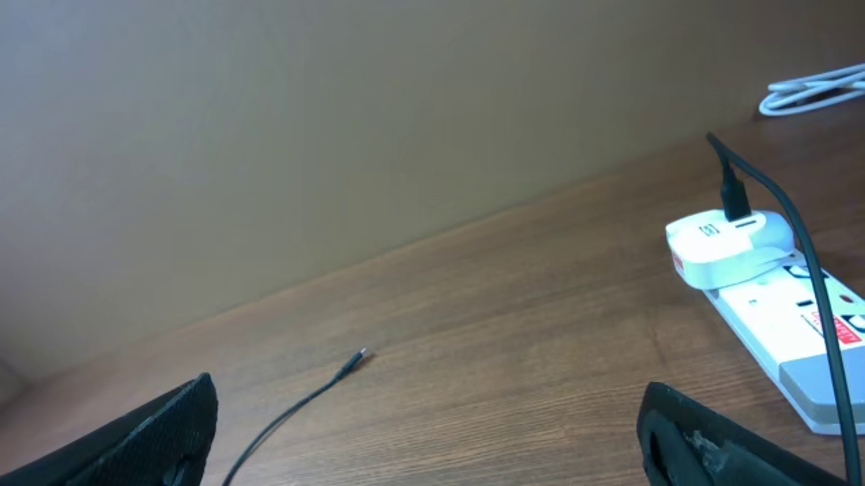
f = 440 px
The white adapter seen at (725, 250) sits 28.6 cm from the camera.
For alignment with the white adapter seen at (725, 250), the direction of travel is right.
